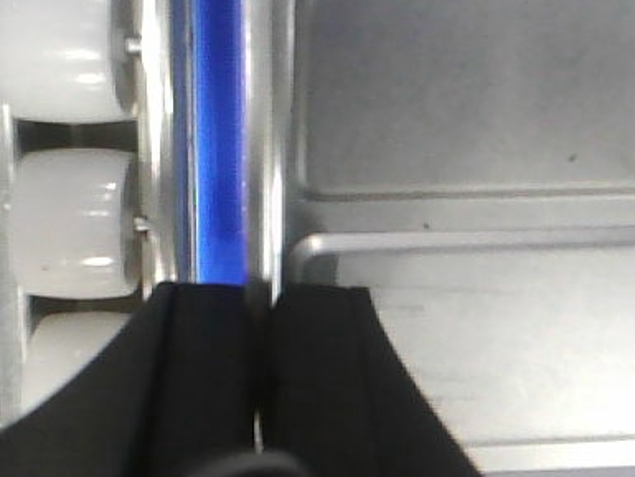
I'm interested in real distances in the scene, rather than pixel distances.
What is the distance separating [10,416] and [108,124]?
0.07 meters

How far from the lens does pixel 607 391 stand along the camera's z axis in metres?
0.15

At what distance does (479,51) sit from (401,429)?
0.07m

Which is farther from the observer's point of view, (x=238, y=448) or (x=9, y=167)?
(x=9, y=167)

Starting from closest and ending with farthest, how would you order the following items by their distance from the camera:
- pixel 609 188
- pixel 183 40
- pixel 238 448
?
1. pixel 238 448
2. pixel 609 188
3. pixel 183 40

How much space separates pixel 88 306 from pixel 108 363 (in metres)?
0.09

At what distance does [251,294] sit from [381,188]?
32 millimetres

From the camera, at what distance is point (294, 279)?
0.13 meters

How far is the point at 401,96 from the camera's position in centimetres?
12.6

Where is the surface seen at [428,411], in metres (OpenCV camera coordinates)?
(0.011, 0.018, 0.088)

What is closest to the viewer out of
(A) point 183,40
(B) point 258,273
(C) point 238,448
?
(C) point 238,448

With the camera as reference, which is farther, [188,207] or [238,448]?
[188,207]

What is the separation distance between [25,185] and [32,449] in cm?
9.9

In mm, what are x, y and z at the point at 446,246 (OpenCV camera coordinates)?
(21, 1, 137)

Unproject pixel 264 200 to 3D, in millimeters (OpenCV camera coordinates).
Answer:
(-8, -6, 122)

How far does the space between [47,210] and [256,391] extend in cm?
8.4

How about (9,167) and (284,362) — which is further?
(9,167)

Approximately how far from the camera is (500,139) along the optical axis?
132 mm

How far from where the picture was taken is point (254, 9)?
113 mm

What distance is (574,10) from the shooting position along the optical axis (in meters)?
0.13

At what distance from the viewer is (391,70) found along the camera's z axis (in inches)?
4.87

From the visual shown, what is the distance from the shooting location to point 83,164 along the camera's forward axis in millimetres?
163

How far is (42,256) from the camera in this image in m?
0.16
